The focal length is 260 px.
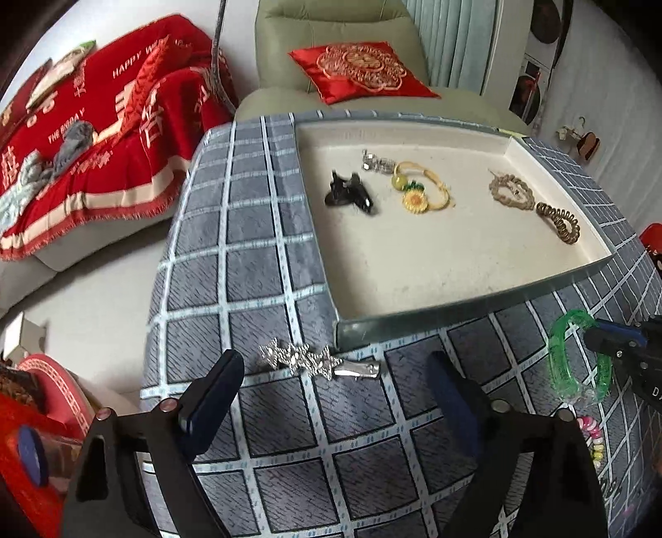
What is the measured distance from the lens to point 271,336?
0.434ft

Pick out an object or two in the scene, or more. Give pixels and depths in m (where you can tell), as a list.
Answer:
- red blanket (104, 137)
- yellow sunflower bracelet (422, 190)
- bronze coil tie (561, 222)
- red cushion (360, 70): 0.602 m
- braided bracelet (511, 193)
- pastel bead bracelet (595, 438)

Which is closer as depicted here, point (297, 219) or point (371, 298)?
point (371, 298)

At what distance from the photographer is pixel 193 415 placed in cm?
6.3

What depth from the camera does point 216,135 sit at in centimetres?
26.4

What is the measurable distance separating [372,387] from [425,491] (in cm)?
6.3

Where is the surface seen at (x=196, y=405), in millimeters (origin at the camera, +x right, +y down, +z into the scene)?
(-45, 40, 67)

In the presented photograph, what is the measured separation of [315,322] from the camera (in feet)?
0.444

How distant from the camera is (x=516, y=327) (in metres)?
0.132

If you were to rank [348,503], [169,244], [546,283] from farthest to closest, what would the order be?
[169,244]
[546,283]
[348,503]

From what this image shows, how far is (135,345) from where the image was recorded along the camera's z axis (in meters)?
0.666

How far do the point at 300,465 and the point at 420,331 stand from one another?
9.1 centimetres

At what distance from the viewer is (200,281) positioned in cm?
14.2

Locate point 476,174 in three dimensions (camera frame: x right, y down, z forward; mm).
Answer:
(151, -116, 222)

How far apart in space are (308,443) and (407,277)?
0.349 ft

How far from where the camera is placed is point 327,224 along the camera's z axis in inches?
6.68

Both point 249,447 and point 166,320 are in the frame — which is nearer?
point 249,447

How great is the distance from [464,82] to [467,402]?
1.322 meters
